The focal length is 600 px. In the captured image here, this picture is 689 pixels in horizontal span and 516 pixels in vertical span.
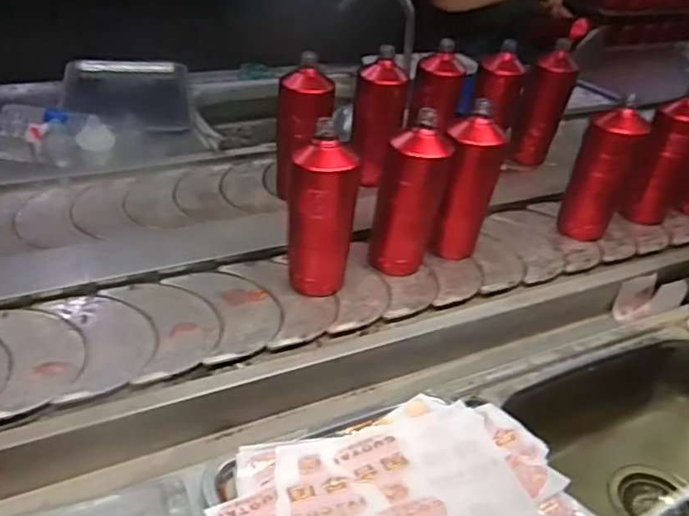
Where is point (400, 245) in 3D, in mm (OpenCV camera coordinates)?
(72, -13, 805)

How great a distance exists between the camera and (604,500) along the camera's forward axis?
2.313ft

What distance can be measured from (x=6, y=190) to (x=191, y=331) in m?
0.445

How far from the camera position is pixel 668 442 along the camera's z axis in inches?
30.39

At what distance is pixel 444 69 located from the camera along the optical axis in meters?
1.012

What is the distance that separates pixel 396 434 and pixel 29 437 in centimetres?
35.0

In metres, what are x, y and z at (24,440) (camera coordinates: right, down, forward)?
(-0.292, 0.167, 0.517)

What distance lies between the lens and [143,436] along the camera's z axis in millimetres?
591

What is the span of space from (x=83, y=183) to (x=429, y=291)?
0.564 metres

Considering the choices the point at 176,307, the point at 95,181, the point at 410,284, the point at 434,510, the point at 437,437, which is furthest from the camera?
the point at 95,181

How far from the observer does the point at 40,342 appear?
63.3 cm

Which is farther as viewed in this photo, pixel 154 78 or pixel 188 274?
pixel 154 78

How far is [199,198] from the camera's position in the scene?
931 millimetres

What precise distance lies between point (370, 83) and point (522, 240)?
1.090 feet

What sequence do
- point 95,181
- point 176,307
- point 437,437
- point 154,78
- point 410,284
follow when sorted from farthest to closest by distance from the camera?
point 154,78
point 95,181
point 410,284
point 176,307
point 437,437

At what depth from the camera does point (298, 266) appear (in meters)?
0.745

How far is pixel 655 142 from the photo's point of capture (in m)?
0.954

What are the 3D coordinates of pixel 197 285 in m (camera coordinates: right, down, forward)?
(-0.187, 0.038, 0.748)

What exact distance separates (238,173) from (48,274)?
0.368 metres

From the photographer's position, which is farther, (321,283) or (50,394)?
(321,283)

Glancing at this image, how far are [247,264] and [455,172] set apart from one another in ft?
0.971

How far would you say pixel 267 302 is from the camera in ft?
2.418

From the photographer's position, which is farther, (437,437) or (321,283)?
(321,283)
